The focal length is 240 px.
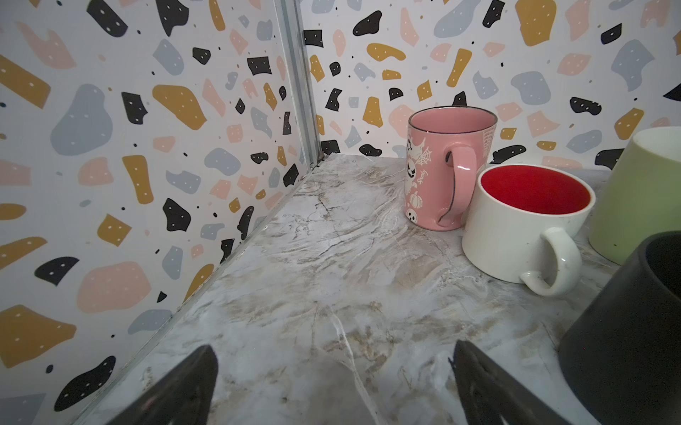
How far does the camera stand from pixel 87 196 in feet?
0.740

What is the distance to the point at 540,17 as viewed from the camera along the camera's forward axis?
322mm

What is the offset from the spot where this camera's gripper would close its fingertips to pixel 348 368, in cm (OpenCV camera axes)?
(0.9, 6.1, 9.7)

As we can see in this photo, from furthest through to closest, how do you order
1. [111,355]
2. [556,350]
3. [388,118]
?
[388,118] > [111,355] > [556,350]

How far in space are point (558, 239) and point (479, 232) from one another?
0.057 metres

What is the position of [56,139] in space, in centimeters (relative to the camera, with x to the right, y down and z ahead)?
(-23.9, -6.6, 20.4)

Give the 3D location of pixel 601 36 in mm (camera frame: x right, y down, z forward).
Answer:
(344, -226, 312)

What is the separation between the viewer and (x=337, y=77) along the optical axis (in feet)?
1.503

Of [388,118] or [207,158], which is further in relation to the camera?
[388,118]

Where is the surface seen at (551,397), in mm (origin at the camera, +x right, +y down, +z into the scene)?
(150, 115, 166)

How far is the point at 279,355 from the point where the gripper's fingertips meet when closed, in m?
0.136

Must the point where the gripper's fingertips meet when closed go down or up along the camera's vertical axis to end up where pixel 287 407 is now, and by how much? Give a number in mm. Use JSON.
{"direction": "down", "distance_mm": 80}

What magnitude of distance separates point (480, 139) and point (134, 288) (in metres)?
0.392

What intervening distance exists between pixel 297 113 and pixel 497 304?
45.5cm

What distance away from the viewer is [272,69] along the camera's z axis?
421 millimetres

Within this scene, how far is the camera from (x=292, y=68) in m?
0.451

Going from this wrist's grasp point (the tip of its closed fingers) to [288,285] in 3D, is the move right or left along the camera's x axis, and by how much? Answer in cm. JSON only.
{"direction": "left", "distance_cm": 5.3}

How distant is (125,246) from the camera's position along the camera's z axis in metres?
0.257

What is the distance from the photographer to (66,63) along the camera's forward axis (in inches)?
8.02

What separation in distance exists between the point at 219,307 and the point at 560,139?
546 millimetres

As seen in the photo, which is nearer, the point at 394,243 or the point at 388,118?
the point at 394,243

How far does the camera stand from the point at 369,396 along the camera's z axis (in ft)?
0.580

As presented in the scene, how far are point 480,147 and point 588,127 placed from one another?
29.1 cm

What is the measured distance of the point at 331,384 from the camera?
186mm

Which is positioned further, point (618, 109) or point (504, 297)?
point (618, 109)

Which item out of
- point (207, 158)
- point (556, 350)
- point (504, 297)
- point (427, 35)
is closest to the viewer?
point (556, 350)

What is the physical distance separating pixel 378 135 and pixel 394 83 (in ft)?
0.305
